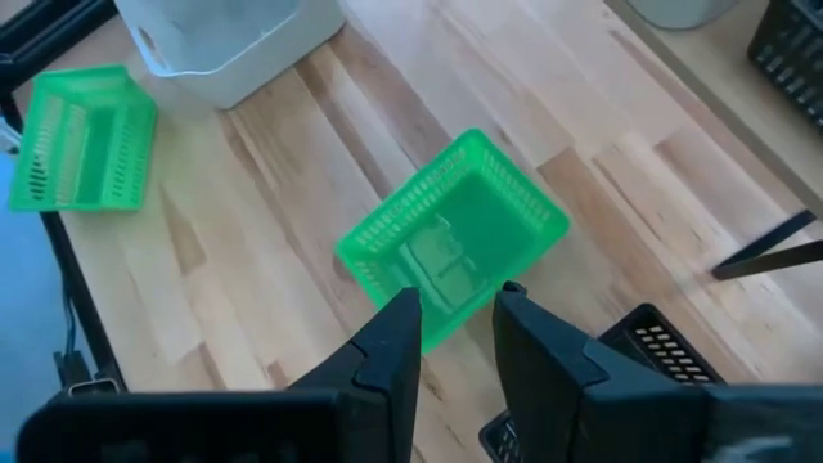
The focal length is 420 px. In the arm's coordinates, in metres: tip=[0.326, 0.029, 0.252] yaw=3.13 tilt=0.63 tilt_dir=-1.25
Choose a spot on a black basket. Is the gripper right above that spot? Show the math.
Black basket: at (644, 336)
Going straight down, the gripper lands at: (502, 324)
Gap right in the image: about 0.109 m
Gap up in the image: about -0.010 m
Image right, in the arm's axes = (cos(yaw), sin(yaw)) = (cos(3.13), sin(3.13)) = (-1.000, 0.012)
Image up, in the arm's axes = (-sin(yaw), cos(yaw)) = (-0.012, -1.000)
Move = gap right * image right + gap up * image up = 0.109 * (-1.000, 0.012) + (-0.010) * (-0.012, -1.000) = (-0.109, 0.011) m
Goal = tip + move = (0.326, 0.029) + (-0.109, 0.011) = (0.217, 0.040) m
Length of the move = sqrt((-0.109)^2 + 0.011^2) = 0.110 m
Lined up (within 0.02 m)? 0.110 >= 0.02, so no
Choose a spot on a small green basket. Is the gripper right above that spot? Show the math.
Small green basket: at (464, 226)
Going straight down, the gripper lands at: (502, 324)
Gap right in the image: about -0.030 m
Gap up in the image: about 0.087 m
Image right, in the arm's axes = (cos(yaw), sin(yaw)) = (cos(3.13), sin(3.13)) = (-1.000, 0.012)
Image up, in the arm's axes = (-sin(yaw), cos(yaw)) = (-0.012, -1.000)
Move = gap right * image right + gap up * image up = -0.030 * (-1.000, 0.012) + 0.087 * (-0.012, -1.000) = (0.029, -0.087) m
Goal = tip + move = (0.326, 0.029) + (0.029, -0.087) = (0.355, -0.058) m
Length of the move = sqrt(0.029^2 + (-0.087)^2) = 0.092 m
Lined up (within 0.02 m)? 0.092 >= 0.02, so no
